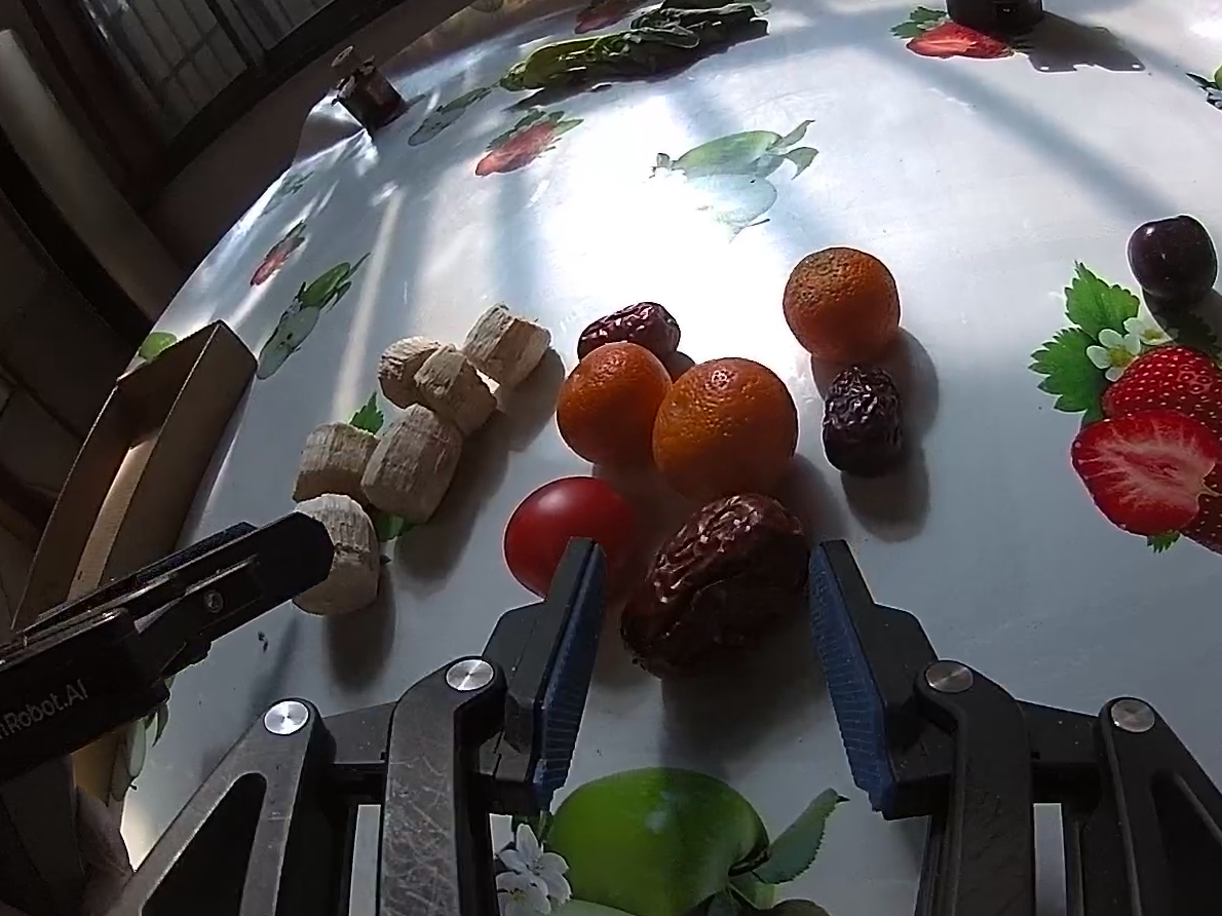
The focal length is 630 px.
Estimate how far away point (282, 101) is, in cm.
124.5
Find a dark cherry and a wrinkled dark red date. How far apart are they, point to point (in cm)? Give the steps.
Dark cherry: pixel (1171, 254), depth ≈ 13.1 cm
Wrinkled dark red date: pixel (731, 573), depth ≈ 12.0 cm
Difference across the image ≈ 13.9 cm
Depth difference = 13.1 - 12.0 = 1.1 cm
Straight-line distance = √(difference across the image² + depth difference²) = √(13.9² + 1.1²) = 13.9 cm
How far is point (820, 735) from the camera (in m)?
0.114
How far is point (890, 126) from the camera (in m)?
0.241
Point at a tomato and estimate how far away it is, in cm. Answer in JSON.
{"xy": [566, 508], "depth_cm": 14.1}
